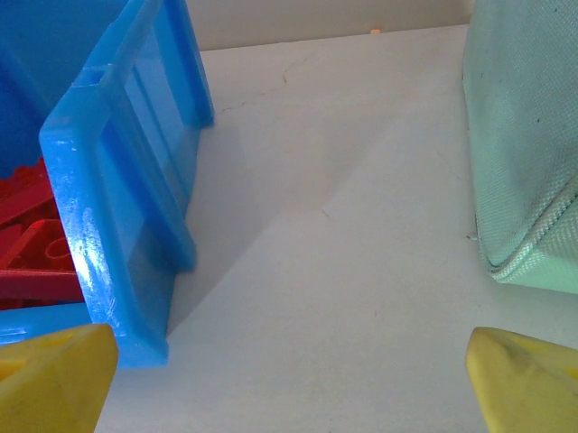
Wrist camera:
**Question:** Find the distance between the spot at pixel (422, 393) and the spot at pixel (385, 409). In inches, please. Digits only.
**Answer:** 0.7

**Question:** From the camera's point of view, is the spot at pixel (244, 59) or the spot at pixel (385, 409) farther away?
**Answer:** spot at pixel (244, 59)

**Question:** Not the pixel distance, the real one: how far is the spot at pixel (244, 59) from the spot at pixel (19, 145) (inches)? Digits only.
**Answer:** 8.4

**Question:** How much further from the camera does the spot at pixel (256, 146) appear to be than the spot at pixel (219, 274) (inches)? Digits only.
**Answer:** 2.7

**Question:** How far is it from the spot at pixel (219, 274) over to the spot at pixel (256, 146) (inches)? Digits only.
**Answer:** 4.3

